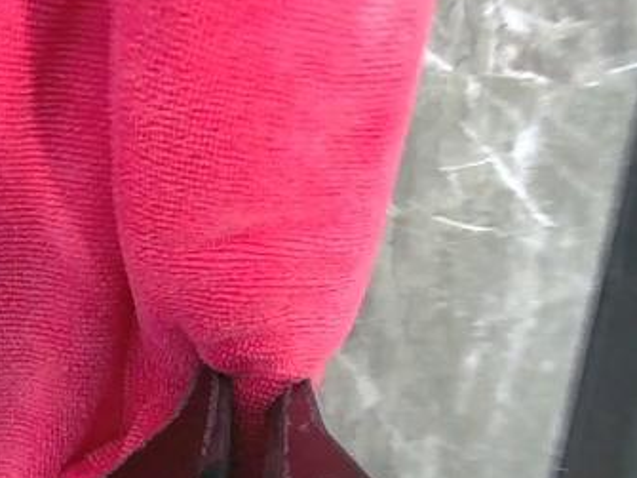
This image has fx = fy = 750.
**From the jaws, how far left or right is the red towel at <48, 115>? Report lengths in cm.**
3.6 centimeters to the left.

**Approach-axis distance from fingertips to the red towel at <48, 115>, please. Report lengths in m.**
Approximately 0.023 meters.

